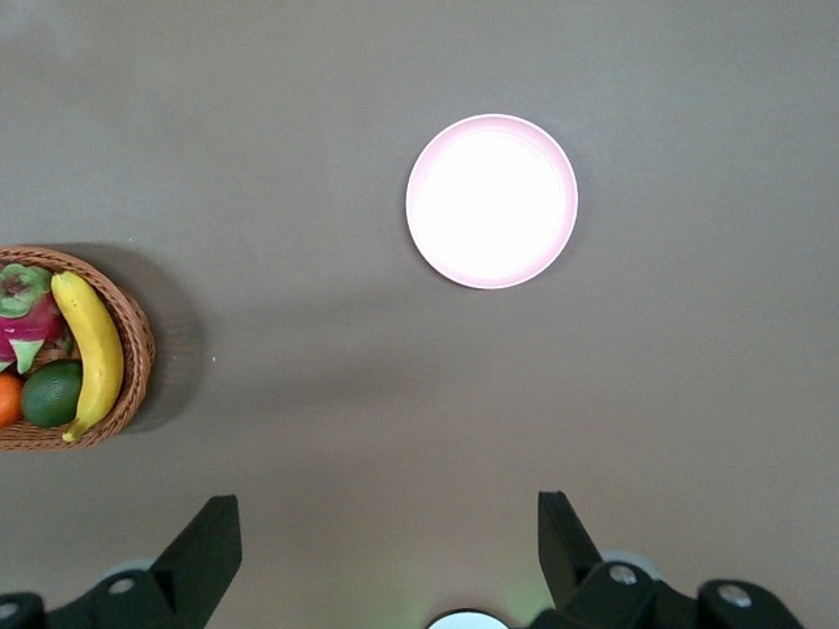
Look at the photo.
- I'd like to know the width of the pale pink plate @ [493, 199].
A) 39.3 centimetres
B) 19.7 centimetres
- B
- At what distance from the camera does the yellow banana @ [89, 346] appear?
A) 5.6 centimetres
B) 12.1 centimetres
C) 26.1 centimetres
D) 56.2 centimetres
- D
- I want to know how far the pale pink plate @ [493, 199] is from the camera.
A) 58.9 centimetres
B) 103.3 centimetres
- A
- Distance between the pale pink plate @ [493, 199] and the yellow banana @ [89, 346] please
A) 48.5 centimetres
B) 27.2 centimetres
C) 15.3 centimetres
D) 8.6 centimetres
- A
